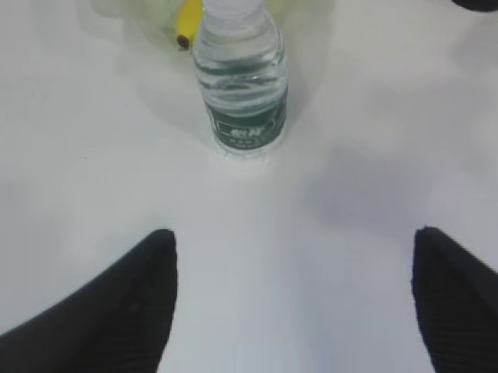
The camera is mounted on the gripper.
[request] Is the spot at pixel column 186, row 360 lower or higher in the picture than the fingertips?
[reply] lower
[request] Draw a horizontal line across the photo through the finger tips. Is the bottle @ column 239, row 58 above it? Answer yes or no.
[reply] yes
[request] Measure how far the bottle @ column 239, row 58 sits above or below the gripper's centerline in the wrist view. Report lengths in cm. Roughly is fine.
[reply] up 3 centimeters
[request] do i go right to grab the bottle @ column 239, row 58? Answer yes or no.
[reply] no
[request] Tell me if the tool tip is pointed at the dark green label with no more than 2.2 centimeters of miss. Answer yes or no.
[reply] no
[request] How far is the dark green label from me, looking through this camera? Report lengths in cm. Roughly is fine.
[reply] 32 centimeters
